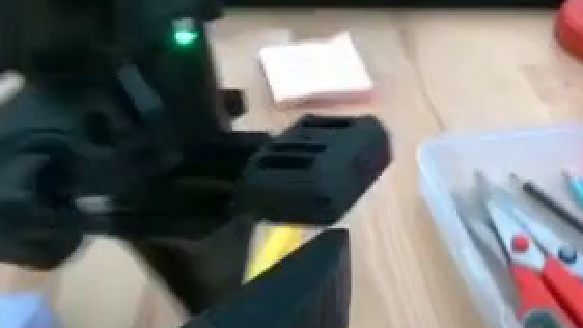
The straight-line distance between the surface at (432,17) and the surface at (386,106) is 0.168 m.
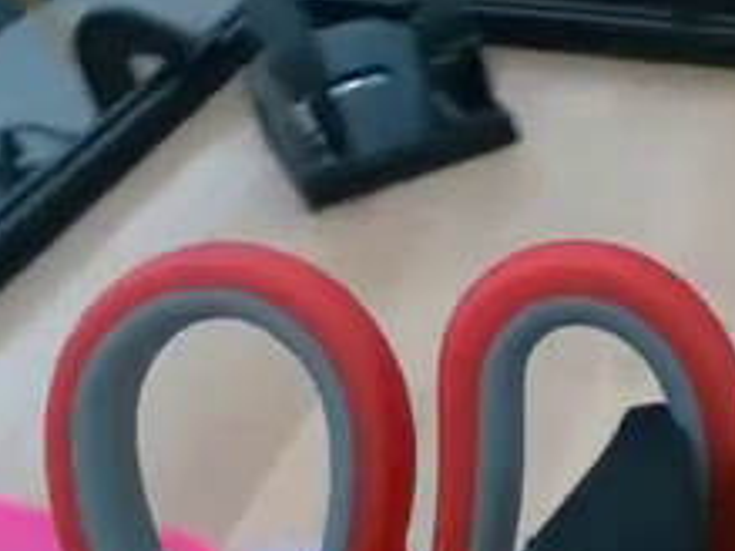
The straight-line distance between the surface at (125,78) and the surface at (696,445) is 0.549 m.
